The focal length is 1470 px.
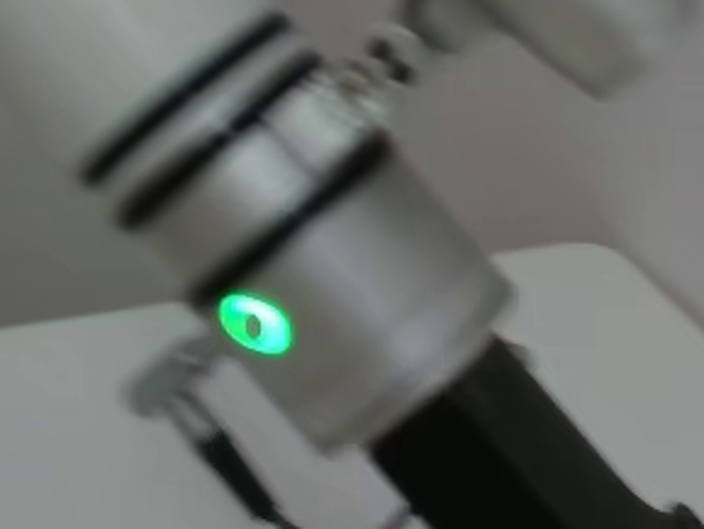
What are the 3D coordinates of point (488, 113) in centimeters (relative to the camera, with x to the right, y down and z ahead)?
(9.0, -9.9, 96.1)

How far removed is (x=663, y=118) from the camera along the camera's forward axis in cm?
77.0

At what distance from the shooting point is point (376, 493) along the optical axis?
2.171ft

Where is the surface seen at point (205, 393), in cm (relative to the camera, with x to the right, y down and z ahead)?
(-7.2, 6.3, 72.9)

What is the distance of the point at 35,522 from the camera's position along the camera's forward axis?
642mm

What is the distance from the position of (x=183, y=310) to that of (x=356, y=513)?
195 millimetres

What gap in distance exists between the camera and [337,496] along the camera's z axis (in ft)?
2.164

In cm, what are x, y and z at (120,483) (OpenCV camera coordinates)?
(-10.3, 9.7, 66.7)

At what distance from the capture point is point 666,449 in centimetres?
69.4

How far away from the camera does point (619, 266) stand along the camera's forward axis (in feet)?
2.785

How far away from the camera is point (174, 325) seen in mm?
787

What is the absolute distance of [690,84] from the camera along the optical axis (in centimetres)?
74.1

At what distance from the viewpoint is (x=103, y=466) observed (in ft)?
2.225
